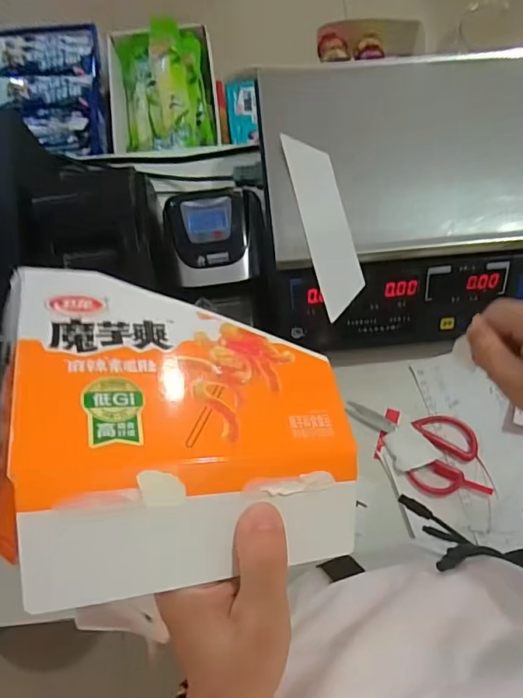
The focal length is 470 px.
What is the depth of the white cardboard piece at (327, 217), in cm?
50.3
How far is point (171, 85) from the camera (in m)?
0.706
